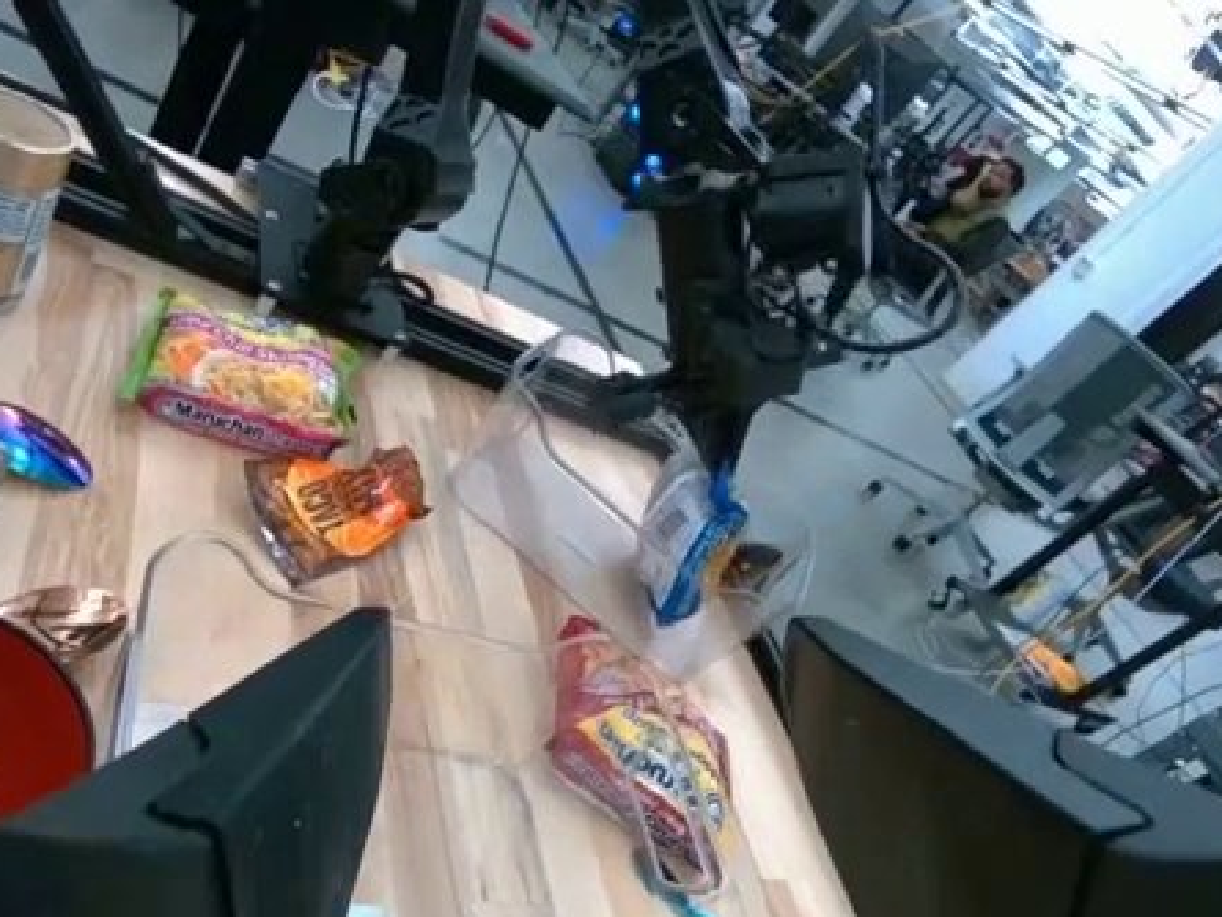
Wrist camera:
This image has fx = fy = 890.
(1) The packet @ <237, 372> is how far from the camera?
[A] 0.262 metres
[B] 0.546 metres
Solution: [B] 0.546 metres
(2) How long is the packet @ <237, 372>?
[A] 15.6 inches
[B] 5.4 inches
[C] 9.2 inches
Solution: [B] 5.4 inches
